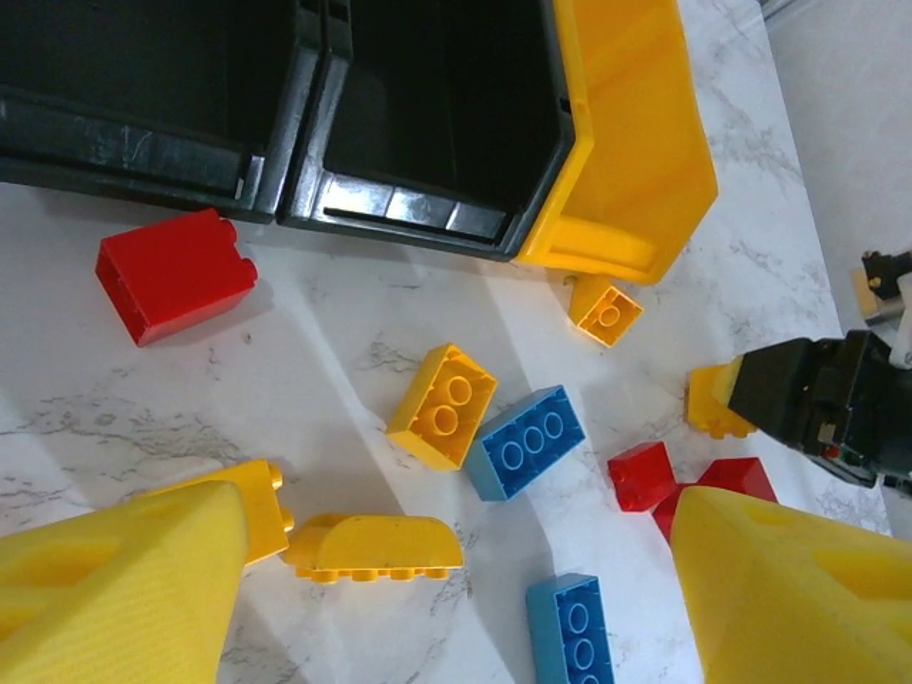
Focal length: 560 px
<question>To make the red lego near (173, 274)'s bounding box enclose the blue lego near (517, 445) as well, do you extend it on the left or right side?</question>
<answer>Right.</answer>
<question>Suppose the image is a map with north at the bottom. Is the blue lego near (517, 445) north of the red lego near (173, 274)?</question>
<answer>Yes.</answer>
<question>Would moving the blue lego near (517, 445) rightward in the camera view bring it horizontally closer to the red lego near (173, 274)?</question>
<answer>No.</answer>
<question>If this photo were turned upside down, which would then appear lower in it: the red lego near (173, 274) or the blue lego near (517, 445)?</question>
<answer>The red lego.</answer>
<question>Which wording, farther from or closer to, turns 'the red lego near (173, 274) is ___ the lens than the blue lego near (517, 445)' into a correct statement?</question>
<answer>Closer to.</answer>
